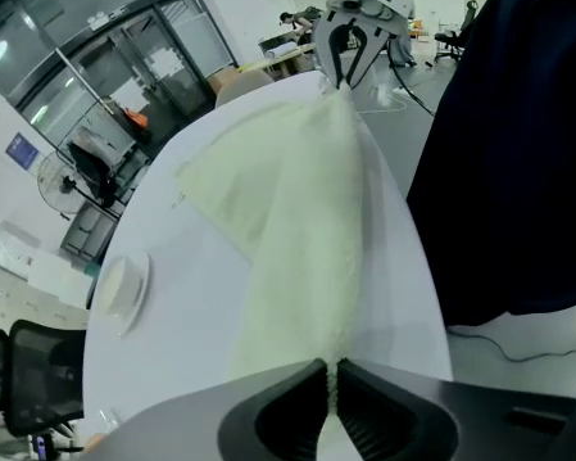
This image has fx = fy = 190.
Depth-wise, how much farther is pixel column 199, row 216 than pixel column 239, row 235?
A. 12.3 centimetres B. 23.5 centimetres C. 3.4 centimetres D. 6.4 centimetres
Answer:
D
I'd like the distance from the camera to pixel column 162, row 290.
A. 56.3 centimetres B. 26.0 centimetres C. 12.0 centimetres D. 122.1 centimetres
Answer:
B
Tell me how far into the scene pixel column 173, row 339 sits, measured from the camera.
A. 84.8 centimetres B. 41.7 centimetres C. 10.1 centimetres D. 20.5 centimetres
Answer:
D
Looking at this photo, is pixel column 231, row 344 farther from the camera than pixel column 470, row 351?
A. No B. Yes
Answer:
A
